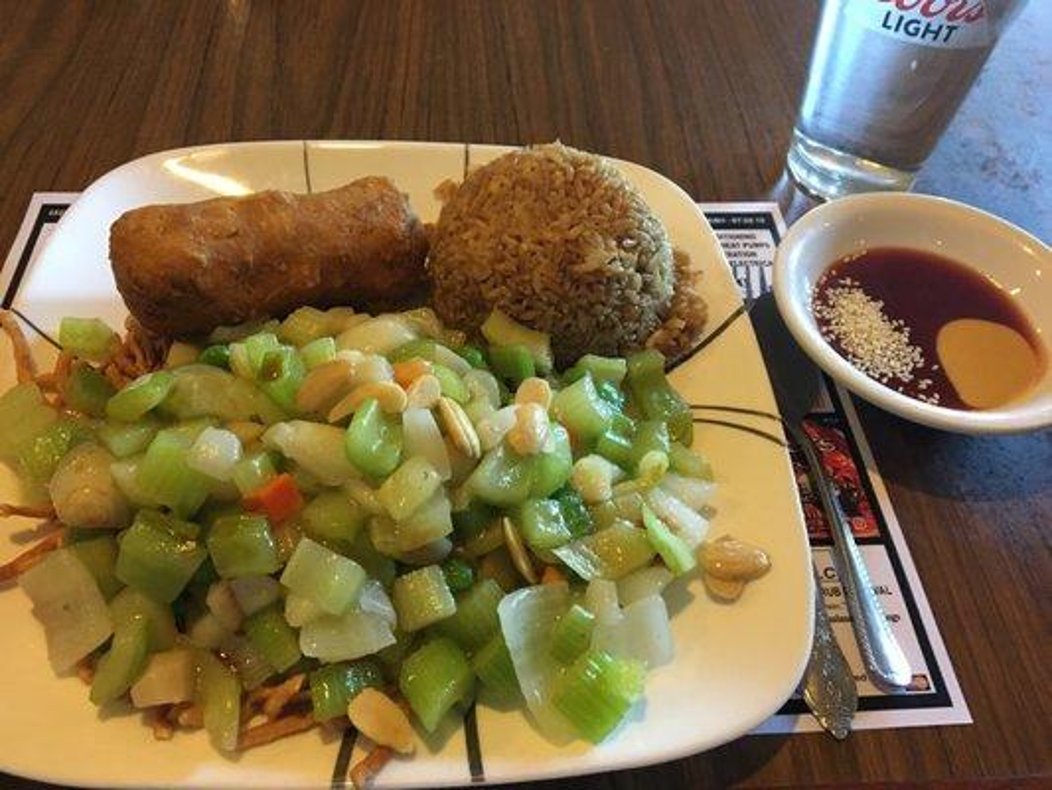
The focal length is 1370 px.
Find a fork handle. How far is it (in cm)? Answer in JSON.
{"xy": [857, 581], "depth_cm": 43.5}
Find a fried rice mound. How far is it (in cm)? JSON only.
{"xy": [563, 257], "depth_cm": 46.0}
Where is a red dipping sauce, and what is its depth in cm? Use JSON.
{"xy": [906, 316], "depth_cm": 50.3}
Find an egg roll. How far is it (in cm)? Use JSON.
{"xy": [269, 255], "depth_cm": 45.9}
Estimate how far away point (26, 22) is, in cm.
65.6
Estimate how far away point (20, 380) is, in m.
0.441
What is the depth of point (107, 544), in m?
0.401
